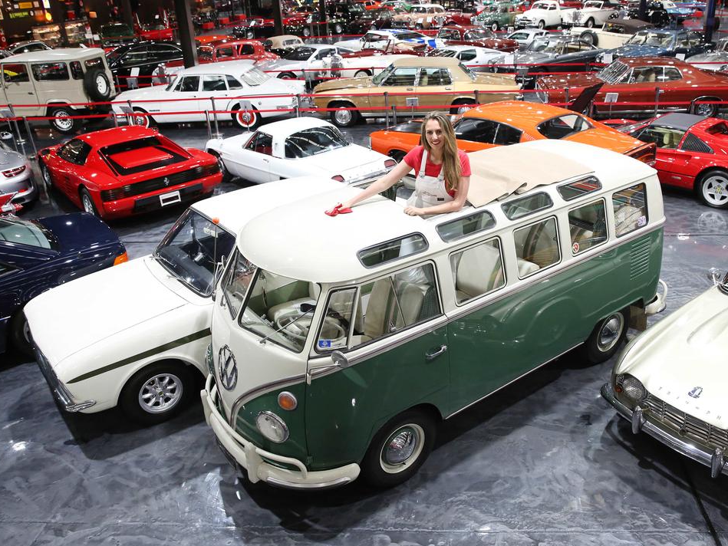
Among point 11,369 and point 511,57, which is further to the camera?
point 511,57

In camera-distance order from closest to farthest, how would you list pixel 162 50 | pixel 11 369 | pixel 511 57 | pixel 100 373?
pixel 100 373 → pixel 11 369 → pixel 511 57 → pixel 162 50

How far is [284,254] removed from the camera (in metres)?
4.01

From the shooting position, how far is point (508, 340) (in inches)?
190

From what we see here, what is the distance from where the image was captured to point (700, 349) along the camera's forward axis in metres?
4.69

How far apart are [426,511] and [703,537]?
184 cm

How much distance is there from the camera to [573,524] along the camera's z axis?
13.9ft

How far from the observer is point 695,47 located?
1975 centimetres

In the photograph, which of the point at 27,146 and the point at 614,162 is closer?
the point at 614,162

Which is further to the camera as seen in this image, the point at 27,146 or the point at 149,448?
the point at 27,146

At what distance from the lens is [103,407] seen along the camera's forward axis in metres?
5.06

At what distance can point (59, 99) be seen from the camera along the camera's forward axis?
1540 cm

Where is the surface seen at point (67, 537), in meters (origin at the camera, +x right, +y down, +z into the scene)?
(-2.13, 1.90, 4.37)

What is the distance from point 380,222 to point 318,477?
178 cm

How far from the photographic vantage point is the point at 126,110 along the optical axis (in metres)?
14.6

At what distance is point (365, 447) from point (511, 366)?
4.83 ft

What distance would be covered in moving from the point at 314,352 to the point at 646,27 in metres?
26.0

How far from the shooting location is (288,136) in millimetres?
9861

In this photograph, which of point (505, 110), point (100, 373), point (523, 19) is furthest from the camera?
point (523, 19)

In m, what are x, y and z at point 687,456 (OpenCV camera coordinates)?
(2.26, 1.28, 4.28)

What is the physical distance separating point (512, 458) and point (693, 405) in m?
1.38

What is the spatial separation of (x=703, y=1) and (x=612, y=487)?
45.6 m

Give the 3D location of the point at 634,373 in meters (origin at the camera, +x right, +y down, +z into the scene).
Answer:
(2.05, 0.76, 4.64)
